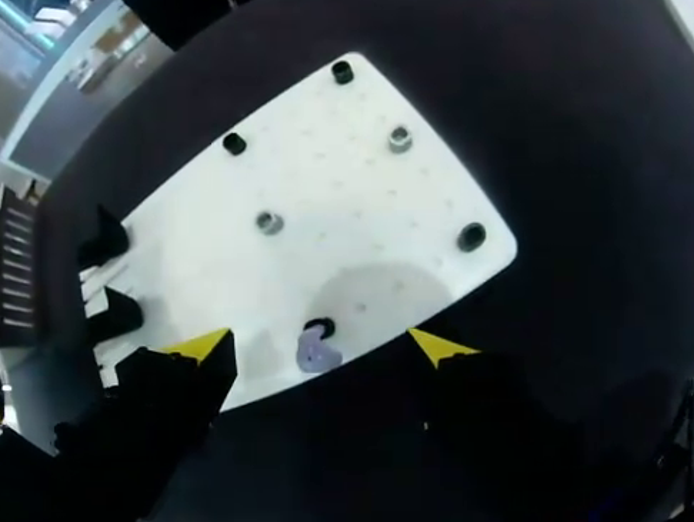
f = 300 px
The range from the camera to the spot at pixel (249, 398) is 14.4 centimetres.
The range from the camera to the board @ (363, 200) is 14.5 centimetres.
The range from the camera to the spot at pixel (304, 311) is 14.3 centimetres.
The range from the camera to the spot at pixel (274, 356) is 14.4 centimetres.
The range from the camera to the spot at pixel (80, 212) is 22.3 centimetres.
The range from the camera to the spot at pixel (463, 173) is 13.6 centimetres.
